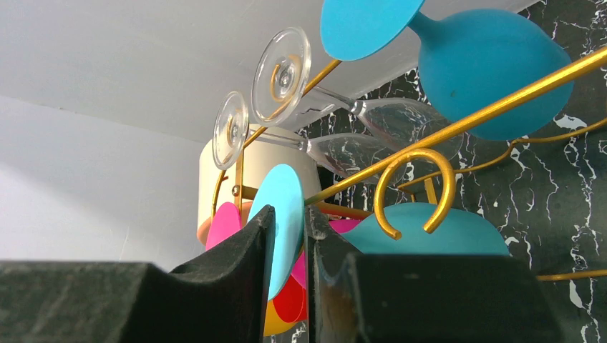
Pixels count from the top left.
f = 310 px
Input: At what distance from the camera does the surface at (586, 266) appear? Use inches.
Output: 12.5 inches
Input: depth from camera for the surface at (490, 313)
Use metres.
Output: 0.030 metres
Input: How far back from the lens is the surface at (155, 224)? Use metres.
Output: 0.816 metres
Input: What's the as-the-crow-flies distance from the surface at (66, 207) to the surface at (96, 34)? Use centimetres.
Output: 41.7 centimetres
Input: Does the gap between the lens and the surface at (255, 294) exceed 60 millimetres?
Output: Yes
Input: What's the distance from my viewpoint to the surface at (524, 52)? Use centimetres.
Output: 18.5 centimetres
